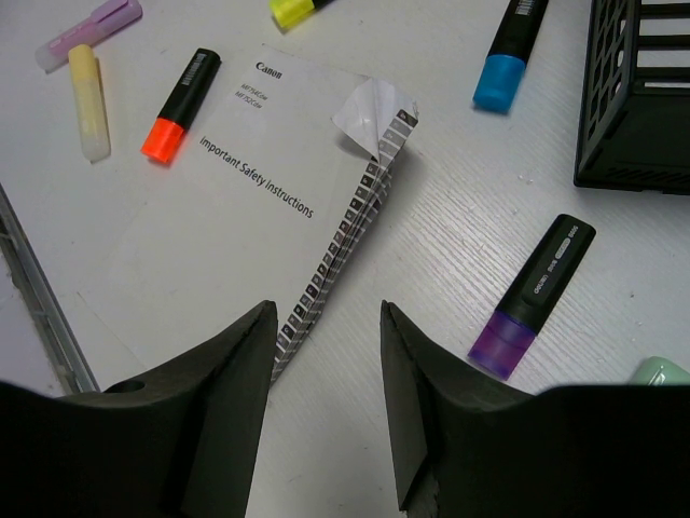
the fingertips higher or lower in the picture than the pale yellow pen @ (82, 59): Lower.
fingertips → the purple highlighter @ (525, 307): 0.147 metres.
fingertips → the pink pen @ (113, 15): 0.417 metres.
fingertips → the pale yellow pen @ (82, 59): 0.400 metres.
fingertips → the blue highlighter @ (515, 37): 0.252 metres.
